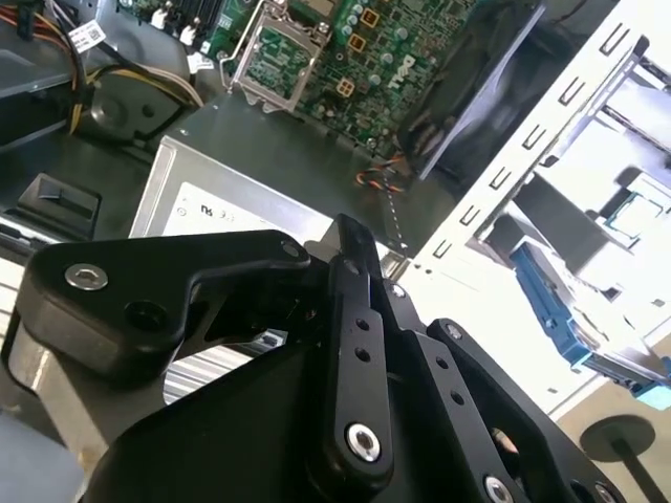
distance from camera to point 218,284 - 91 mm.
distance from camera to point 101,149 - 346 mm.
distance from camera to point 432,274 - 219 mm.
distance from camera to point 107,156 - 344 mm.
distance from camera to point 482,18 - 234 mm.
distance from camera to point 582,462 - 82 mm.
